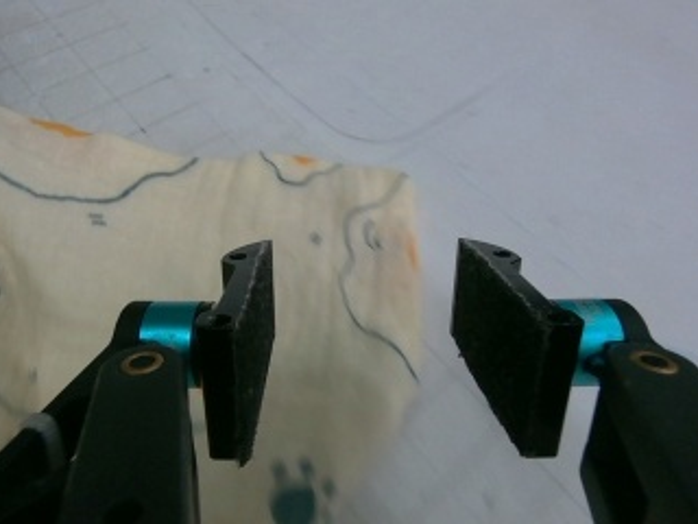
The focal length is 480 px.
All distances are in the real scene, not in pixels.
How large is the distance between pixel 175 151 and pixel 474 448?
138 millimetres

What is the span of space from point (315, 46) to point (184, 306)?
162 mm

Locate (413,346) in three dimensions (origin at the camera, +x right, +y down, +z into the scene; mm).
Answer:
(19, 25, 145)

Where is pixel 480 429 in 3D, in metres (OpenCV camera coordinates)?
(0.037, 0.047, 0.137)

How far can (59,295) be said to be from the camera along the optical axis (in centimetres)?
12.8

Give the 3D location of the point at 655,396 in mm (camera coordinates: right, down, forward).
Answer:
(38, 17, 62)

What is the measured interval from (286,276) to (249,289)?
0.07 metres

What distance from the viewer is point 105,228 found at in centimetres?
14.8

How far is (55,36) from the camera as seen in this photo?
0.615 ft

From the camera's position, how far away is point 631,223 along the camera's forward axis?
0.18 m

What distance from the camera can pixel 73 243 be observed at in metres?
0.14

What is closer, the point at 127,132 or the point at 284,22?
the point at 127,132

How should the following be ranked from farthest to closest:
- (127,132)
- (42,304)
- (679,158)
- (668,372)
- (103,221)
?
1. (679,158)
2. (127,132)
3. (103,221)
4. (42,304)
5. (668,372)

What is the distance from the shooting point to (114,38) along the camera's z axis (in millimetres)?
192

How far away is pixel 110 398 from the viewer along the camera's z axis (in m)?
0.06

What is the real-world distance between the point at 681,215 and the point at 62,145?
228 millimetres

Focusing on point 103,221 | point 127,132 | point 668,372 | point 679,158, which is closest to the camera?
point 668,372

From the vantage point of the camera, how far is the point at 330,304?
0.15m

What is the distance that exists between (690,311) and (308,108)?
0.15 m

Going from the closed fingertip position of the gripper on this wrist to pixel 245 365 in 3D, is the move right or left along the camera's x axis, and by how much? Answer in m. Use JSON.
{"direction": "left", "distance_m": 0.018}

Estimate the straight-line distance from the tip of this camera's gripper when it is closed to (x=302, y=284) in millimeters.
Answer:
40

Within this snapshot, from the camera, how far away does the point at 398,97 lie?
7.74 inches

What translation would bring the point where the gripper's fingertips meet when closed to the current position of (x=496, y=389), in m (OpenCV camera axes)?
(0.027, 0.018, -0.022)

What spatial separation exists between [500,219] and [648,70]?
0.12m

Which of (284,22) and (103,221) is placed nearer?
(103,221)

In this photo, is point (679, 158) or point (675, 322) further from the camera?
point (679, 158)

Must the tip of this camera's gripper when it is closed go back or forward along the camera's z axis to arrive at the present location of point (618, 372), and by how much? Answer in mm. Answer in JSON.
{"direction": "back", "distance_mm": 46}
